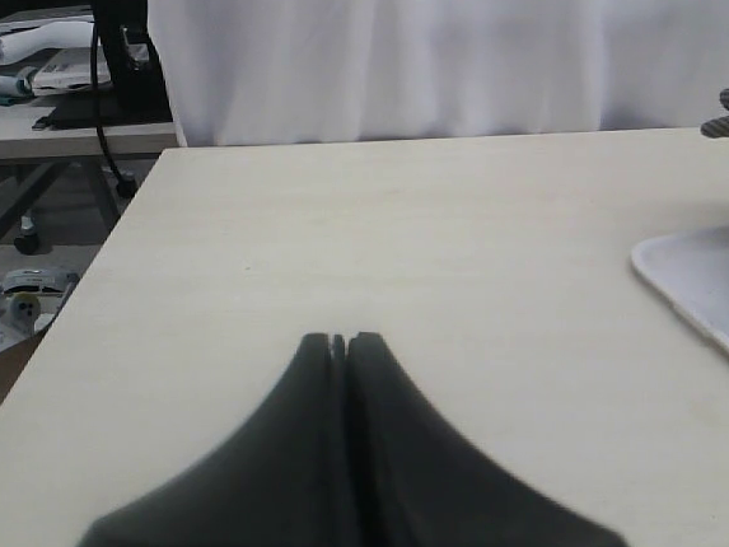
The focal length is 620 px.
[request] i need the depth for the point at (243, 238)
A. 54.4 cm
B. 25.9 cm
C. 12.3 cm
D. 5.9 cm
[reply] A. 54.4 cm
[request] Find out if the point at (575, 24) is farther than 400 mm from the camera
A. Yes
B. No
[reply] A. Yes
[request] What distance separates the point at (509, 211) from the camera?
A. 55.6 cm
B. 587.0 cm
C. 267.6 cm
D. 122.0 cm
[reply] A. 55.6 cm
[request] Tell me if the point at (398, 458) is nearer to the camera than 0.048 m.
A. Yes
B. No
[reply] B. No
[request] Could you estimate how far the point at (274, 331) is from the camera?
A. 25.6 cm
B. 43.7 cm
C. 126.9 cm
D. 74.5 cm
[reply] B. 43.7 cm
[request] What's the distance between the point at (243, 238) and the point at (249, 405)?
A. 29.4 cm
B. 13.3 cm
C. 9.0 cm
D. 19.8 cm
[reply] D. 19.8 cm
